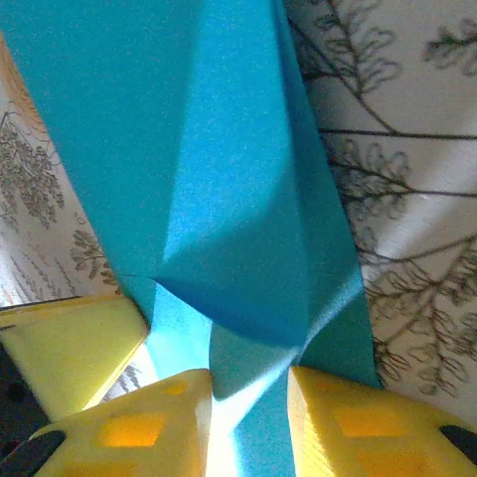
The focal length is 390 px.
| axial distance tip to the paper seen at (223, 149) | 6 mm |
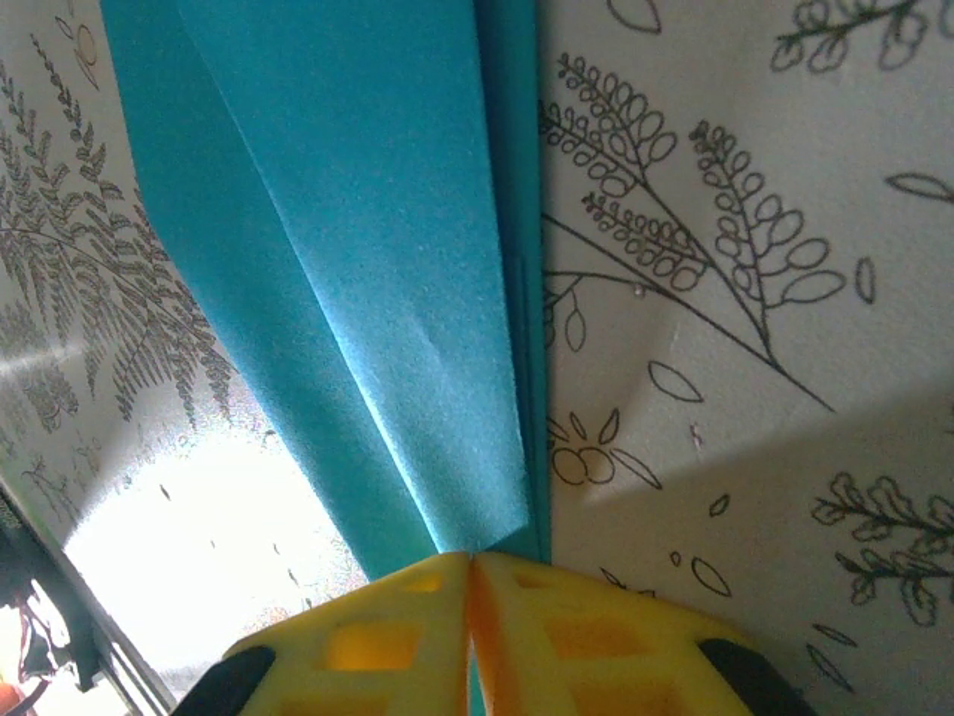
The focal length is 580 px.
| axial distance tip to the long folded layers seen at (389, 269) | 9 mm |
